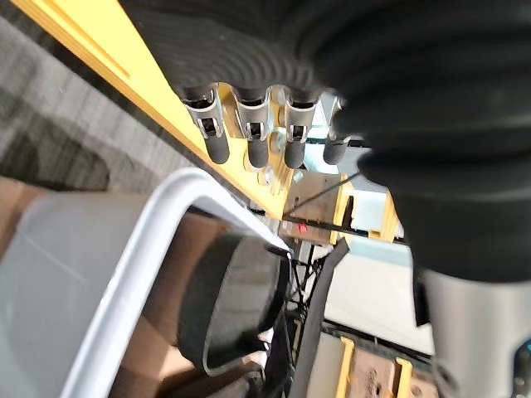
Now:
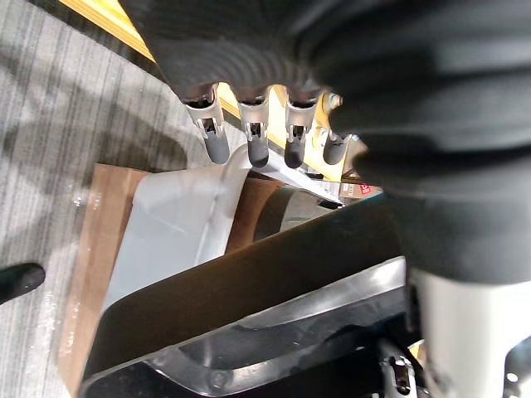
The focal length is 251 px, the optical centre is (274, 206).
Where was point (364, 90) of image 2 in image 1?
on the gripper
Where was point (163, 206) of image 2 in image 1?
[59, 239]
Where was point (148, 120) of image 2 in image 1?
[63, 126]
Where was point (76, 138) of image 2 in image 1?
out of view
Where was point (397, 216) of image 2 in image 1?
on the gripper
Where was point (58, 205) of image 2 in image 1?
out of view
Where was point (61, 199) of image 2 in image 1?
out of view
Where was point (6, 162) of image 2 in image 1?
out of view
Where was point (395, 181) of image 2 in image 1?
on the gripper
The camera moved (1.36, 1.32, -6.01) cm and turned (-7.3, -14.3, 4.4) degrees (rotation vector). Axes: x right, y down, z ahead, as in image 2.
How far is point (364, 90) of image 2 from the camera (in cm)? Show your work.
In image 1: it moves with the camera, so can't triangulate
Estimated depth ≈ 5.7 cm
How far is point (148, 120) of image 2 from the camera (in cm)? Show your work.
In image 1: (63, 126)
Lens distortion: small
Corrected for the turn = (63, 126) rotated by (7.3, 14.3, -4.4) degrees = (141, 118)
Parallax in x = 141 - 148 = -7 px, too small to triangulate
Estimated depth ≈ 69.0 cm
